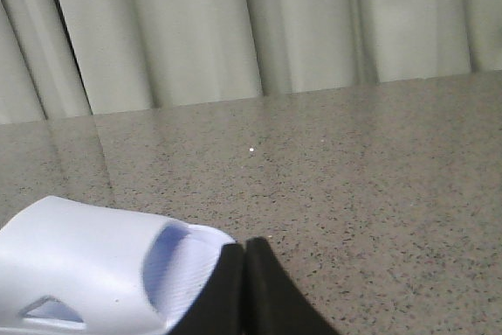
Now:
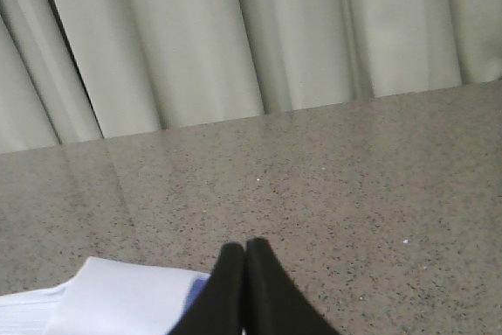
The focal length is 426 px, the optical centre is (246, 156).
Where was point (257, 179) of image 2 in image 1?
[251, 149]
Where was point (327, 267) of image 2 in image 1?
[322, 227]
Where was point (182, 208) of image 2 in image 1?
[166, 173]
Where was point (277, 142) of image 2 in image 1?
[274, 118]
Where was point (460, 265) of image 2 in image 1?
[475, 226]
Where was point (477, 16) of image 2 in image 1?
[489, 1]
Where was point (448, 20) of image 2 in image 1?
[459, 4]
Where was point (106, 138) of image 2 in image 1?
[95, 114]
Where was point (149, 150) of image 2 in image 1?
[138, 125]
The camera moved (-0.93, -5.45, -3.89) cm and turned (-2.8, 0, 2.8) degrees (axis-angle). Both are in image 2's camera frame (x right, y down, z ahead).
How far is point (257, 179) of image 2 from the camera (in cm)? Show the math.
Same point in image 1: (251, 149)
Lens distortion: small
Without the rotation = (251, 149) rotated by (2.8, 0, -2.8) degrees = (250, 128)
Shift in y = 128 − 179 = -51 px
Pixels from centre = 128 − 156 = -28 px
Depth = (focal length × move down − pixels from centre × move ahead) ÷ shift = (426 × (-5.45) − (-28) × (-3.89)) ÷ (-51) = (-2321.7 − 108.92) ÷ (-51) = -2430.62 ÷ (-51) = 47.7 cm
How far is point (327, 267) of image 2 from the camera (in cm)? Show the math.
Same point in image 1: (322, 227)
Lens distortion: small
Without the rotation = (322, 227) rotated by (2.8, 0, -2.8) degrees = (324, 202)
Shift in y = 202 − 267 = -65 px
Pixels from centre = 202 − 156 = 46 px
Depth = (focal length × move down − pixels from centre × move ahead) ÷ shift = (426 × (-5.45) − 46 × (-3.89)) ÷ (-65) = (-2321.7 − (-178.94)) ÷ (-65) = -2142.76 ÷ (-65) = 33.0 cm
